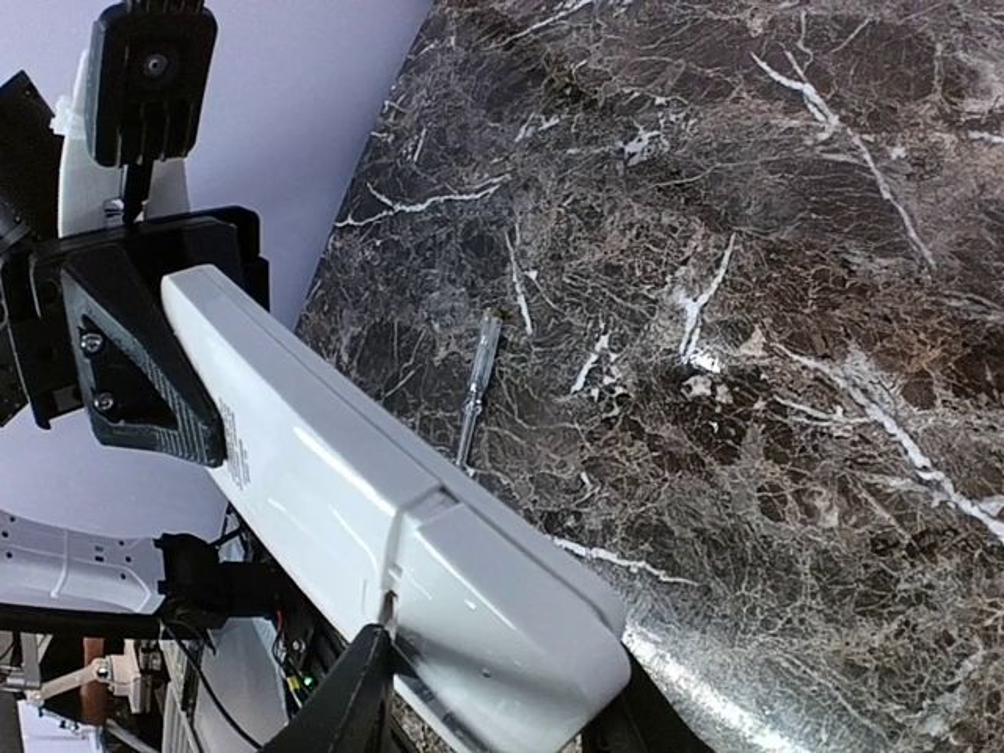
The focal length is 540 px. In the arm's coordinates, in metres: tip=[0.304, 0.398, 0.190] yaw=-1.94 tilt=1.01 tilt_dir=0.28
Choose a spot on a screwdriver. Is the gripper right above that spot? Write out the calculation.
Screwdriver: at (487, 352)
Where the gripper would land: (488, 650)
Offset right in the picture: about -0.165 m
Offset up in the picture: about 0.145 m
Picture right, in the arm's axes = (cos(yaw), sin(yaw)) = (cos(-1.94), sin(-1.94)) = (-0.361, -0.933)
Picture up, in the arm's axes = (-sin(yaw), cos(yaw)) = (0.933, -0.361)
Move = offset right * picture right + offset up * picture up = -0.165 * (-0.361, -0.933) + 0.145 * (0.933, -0.361) = (0.195, 0.102) m
Target = tip + move = (0.304, 0.398) + (0.195, 0.102) = (0.499, 0.500) m
Distance to move = sqrt(0.195^2 + 0.102^2) = 0.220 m
Lined up (within 0.02 m)? 0.220 >= 0.02, so no
